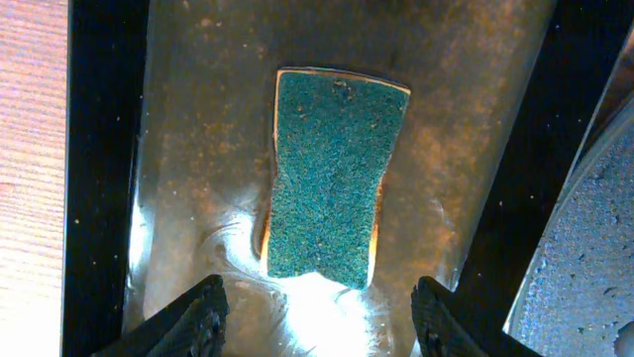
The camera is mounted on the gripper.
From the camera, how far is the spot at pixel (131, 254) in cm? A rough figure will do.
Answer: Depth: 17 centimetres.
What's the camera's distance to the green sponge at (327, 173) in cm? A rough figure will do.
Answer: The camera is 13 centimetres from the green sponge at (327, 173).
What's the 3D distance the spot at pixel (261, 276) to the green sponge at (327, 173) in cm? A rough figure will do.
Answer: ~8 centimetres
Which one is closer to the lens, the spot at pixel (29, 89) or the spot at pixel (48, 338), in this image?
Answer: The spot at pixel (29, 89), it seems.
